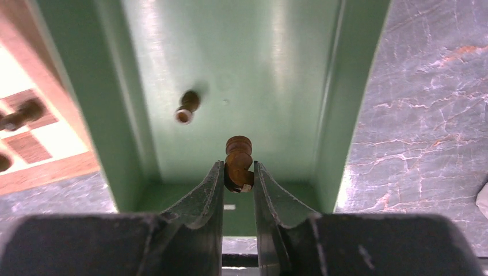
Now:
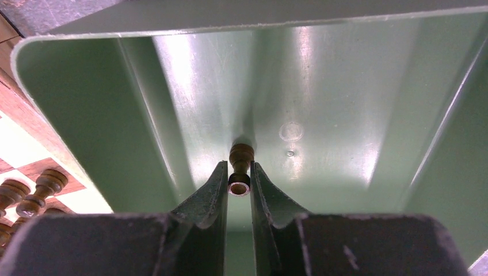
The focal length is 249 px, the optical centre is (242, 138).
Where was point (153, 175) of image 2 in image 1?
[117, 112]
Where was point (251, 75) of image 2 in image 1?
[194, 33]
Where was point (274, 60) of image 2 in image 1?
[210, 22]
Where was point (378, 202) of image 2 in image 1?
[300, 152]
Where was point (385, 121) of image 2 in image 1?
[293, 76]
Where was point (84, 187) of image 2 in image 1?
[57, 120]
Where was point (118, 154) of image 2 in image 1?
[90, 77]
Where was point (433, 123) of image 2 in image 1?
[326, 79]
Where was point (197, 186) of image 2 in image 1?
[154, 133]
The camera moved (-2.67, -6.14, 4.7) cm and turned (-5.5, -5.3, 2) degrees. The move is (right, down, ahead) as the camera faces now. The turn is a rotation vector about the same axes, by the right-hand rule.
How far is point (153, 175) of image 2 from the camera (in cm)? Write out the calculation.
Same point in image 1: (117, 112)
Lens distortion: small
Without the rotation = (117, 112) rotated by (5.5, 5.3, -2) degrees = (142, 93)
Shift in y = 93 - 175 = -82 px
Pixels from centre = 93 - 138 = -45 px
Depth = (focal length · move down - pixels from centre · move ahead) / shift = (249 · (-6.14) - (-45) · 4.7) / (-82) = (-1528.86 - (-211.5)) / (-82) = -1317.36 / (-82) = 16.1 cm
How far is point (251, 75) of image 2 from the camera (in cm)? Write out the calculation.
Same point in image 1: (194, 33)
Lens distortion: small
Without the rotation = (194, 33) rotated by (5.5, 5.3, -2) degrees = (212, 7)
Shift in y = 7 - 75 = -68 px
Pixels from centre = 7 - 138 = -131 px
Depth = (focal length · move down - pixels from centre · move ahead) / shift = (249 · (-6.14) - (-131) · 4.7) / (-68) = (-1528.86 - (-615.7)) / (-68) = -913.16 / (-68) = 13.4 cm
